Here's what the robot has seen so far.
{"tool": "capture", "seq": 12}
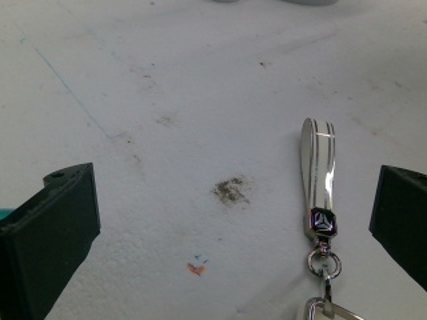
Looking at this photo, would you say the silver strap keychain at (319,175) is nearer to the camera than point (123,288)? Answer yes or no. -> No
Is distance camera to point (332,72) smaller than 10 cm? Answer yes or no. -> No
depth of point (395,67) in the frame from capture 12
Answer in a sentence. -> Point (395,67) in the frame from capture 12 appears at a camera distance of 33.3 cm.
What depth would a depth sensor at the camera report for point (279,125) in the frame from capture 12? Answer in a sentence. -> The distance from the camera to point (279,125) in the frame from capture 12 is 23.2 cm.
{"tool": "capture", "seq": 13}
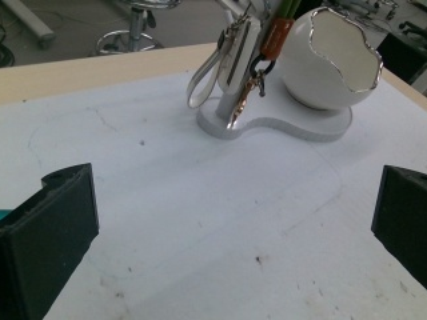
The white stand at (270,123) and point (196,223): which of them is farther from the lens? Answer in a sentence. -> Of the two, the white stand at (270,123) and point (196,223), the farther is the white stand at (270,123).
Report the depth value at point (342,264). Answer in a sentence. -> The camera is separated from point (342,264) by 26.9 cm.
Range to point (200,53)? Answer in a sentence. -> Relative to the camera, point (200,53) sits at a depth of 47.1 cm.
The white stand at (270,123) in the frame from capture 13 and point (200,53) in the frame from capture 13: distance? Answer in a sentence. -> The 3D distance between the white stand at (270,123) in the frame from capture 13 and point (200,53) in the frame from capture 13 comes to 19.0 cm.
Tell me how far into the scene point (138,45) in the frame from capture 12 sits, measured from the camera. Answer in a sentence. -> The camera sees point (138,45) in the frame from capture 12 at a depth of 27.3 cm.
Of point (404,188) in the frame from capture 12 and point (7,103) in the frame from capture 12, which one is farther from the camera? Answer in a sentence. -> Out of point (7,103) in the frame from capture 12 and point (404,188) in the frame from capture 12, the one further from the camera is point (7,103) in the frame from capture 12.
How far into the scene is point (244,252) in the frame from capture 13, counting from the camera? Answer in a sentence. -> The camera is separated from point (244,252) in the frame from capture 13 by 24.7 cm.
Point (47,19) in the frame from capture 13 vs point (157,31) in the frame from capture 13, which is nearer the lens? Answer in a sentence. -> For point (47,19) in the frame from capture 13 versus point (157,31) in the frame from capture 13, closer to the camera is point (47,19) in the frame from capture 13.
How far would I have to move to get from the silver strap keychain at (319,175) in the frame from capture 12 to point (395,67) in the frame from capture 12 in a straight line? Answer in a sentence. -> The 3D distance between the silver strap keychain at (319,175) in the frame from capture 12 and point (395,67) in the frame from capture 12 comes to 23.0 cm.
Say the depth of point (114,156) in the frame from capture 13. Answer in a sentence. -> Point (114,156) in the frame from capture 13 appears at a camera distance of 27.0 cm.
